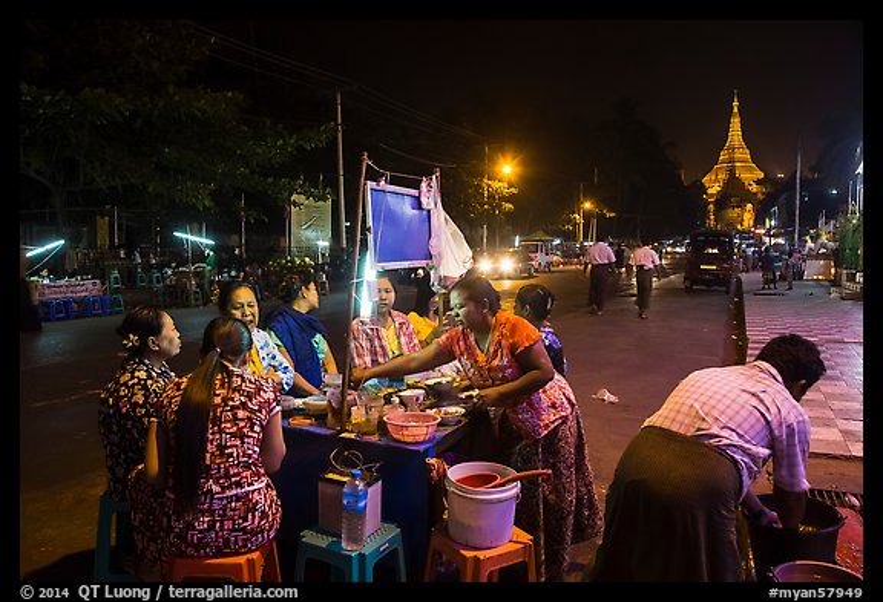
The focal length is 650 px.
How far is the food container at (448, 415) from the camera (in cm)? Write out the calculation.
Edges: (434, 414), (466, 410)
Actual size ≈ 19.5 cm
Size in pixels = √((466 − 434)² + (414 − 410)²) = 32 px
Distance = focal length × actual size / size in pixels = 650 × 19.5 / 32 = 396.1 cm
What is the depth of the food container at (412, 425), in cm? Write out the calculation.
Edges: (383, 419), (439, 421)
Actual size ≈ 31.2 cm
Size in pixels = √((439 − 383)² + (421 − 419)²) = 56 px
Distance = focal length × actual size / size in pixels = 650 × 31.2 / 56 = 362.1 cm
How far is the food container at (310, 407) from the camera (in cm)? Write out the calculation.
Edges: (296, 406), (328, 407)
Actual size ≈ 20.8 cm
Size in pixels = √((328 − 296)² + (407 − 406)²) = 32 px
Distance = focal length × actual size / size in pixels = 650 × 20.8 / 32 = 422.5 cm
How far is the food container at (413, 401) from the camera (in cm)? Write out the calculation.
Edges: (398, 394), (425, 394)
Actual size ≈ 17.2 cm
Size in pixels = 425 − 398 = 27 px
Distance = focal length × actual size / size in pixels = 650 × 17.2 / 27 = 414.1 cm
